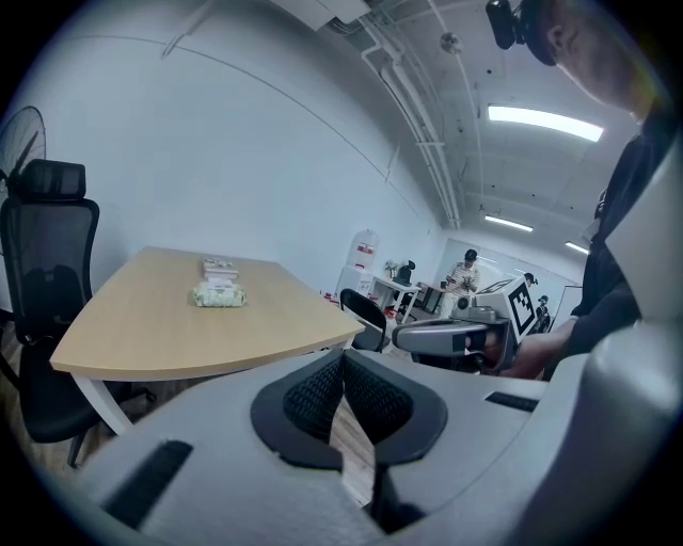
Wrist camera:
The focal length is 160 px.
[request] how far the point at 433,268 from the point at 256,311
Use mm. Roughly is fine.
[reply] 5180 mm
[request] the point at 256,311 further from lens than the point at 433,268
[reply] no
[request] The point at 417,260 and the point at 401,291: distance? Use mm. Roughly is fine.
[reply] 1915 mm
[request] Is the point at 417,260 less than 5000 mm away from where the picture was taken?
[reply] yes
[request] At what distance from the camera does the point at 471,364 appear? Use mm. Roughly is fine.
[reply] 152 mm
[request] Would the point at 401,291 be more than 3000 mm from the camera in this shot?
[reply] no
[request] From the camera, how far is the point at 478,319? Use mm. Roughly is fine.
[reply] 162 mm
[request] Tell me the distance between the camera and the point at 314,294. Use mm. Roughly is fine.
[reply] 914 mm
